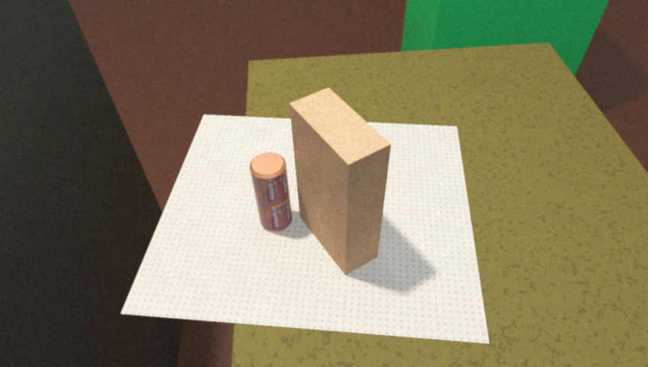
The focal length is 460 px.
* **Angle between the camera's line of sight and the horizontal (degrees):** 48
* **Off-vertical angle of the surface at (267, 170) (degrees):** 89
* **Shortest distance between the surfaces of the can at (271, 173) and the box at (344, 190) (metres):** 0.013
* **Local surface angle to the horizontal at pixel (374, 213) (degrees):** 90
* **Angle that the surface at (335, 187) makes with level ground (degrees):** 90
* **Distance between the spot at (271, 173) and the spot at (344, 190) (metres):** 0.138
